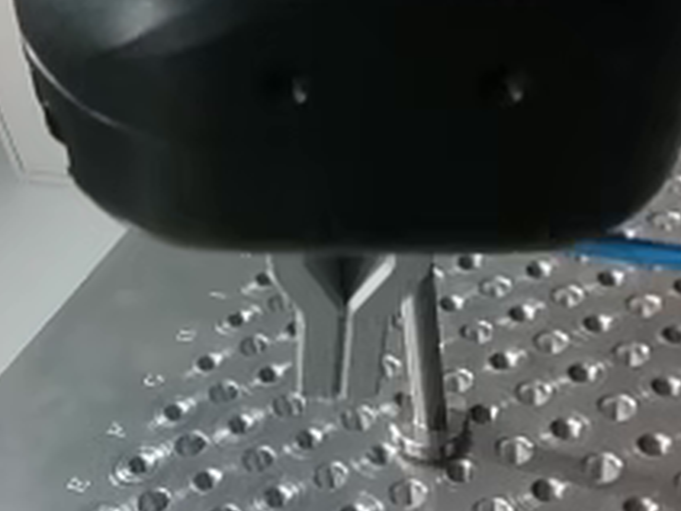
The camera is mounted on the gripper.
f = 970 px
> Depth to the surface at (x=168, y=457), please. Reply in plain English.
The depth is 25.1cm.
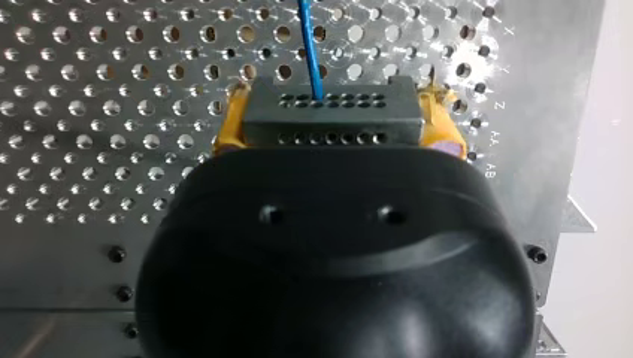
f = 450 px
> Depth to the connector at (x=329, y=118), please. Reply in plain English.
The depth is 11.8cm.
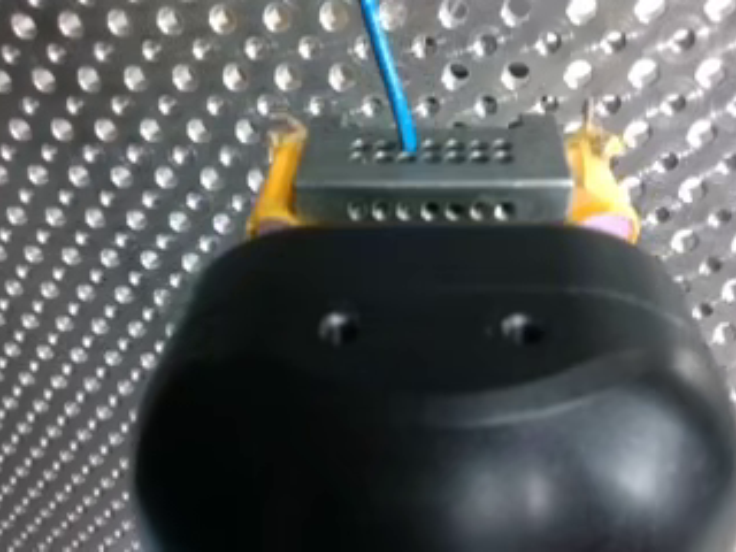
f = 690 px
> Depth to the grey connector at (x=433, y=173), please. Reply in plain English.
The depth is 11.9cm.
